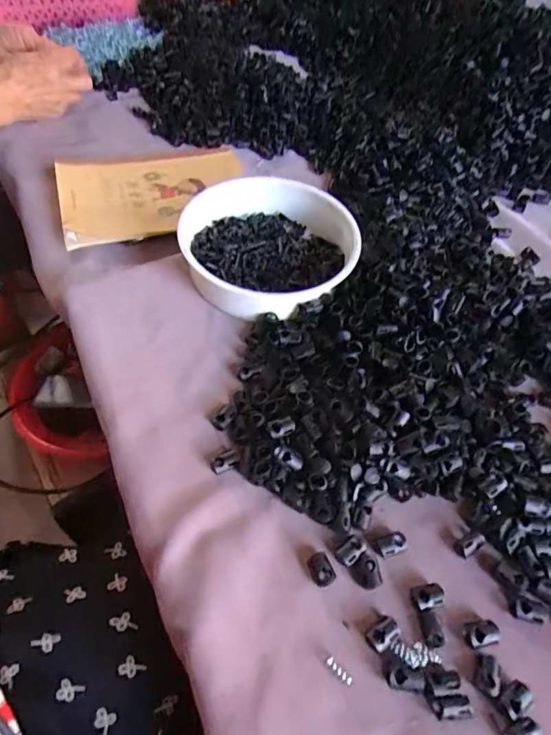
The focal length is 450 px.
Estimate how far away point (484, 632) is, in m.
0.28
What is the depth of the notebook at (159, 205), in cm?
51.0
